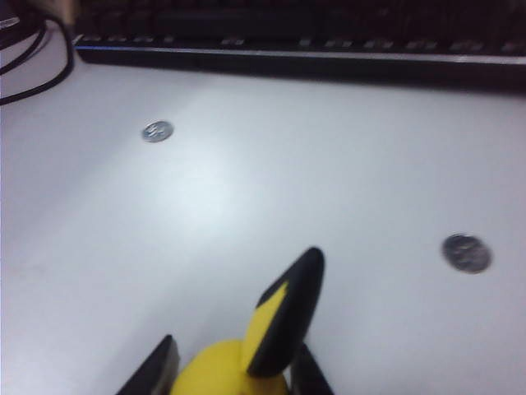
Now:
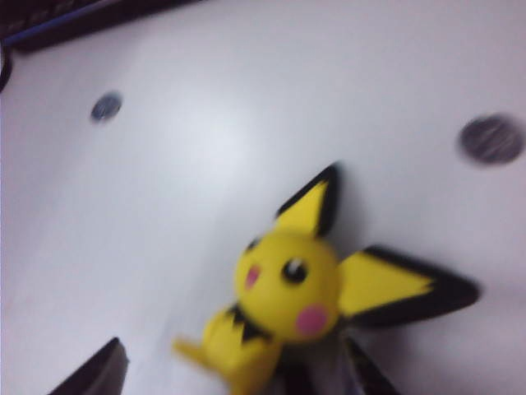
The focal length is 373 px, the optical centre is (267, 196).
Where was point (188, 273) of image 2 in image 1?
[202, 288]
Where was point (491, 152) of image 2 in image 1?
[464, 261]
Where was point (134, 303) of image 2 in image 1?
[145, 300]
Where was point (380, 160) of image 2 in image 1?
[381, 243]
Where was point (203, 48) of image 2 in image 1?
[254, 113]
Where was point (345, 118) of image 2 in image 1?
[360, 203]
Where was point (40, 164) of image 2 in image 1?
[81, 158]
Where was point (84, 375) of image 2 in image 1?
on the gripper
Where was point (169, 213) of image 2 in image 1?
[195, 234]
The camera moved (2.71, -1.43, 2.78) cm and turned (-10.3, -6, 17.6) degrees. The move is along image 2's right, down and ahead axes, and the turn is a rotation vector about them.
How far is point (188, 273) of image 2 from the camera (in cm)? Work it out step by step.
In image 1: (202, 288)
Lens distortion: small
Without the rotation = (202, 288) rotated by (10.3, 6, -17.6) degrees = (262, 228)
Parallax in x = 262 - 188 = 74 px
Pixels from centre = 262 - 267 = -5 px
Depth = (focal length * move right - pixels from centre * move ahead) / parallax = (373 * 2.71 - (-5) * 2.78) / 74 = (1010.83 - (-13.9)) / 74 = 1024.73 / 74 = 13.8 cm
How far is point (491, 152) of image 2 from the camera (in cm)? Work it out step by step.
In image 1: (464, 261)
Lens distortion: small
Without the rotation = (464, 261) rotated by (10.3, 6, -17.6) degrees = (517, 124)
Parallax in y = 124 - 152 = -28 px
Pixels from centre = 124 - 196 = -72 px
Depth = (focal length * move down - pixels from centre * move ahead) / parallax = (373 * (-1.43) - (-72) * 2.78) / (-28) = (-533.39 - (-200.16)) / (-28) = -333.23 / (-28) = 11.9 cm
